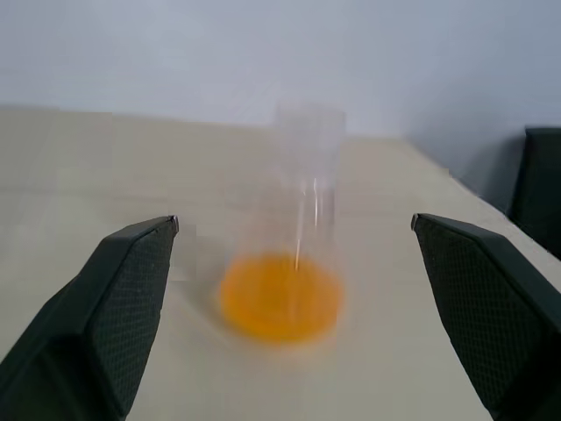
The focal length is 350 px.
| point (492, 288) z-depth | 6.7 centimeters |
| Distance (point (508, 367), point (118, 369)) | 7.2 centimeters |
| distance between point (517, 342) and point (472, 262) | 1.8 centimeters |
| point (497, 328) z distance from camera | 6.5 centimeters |
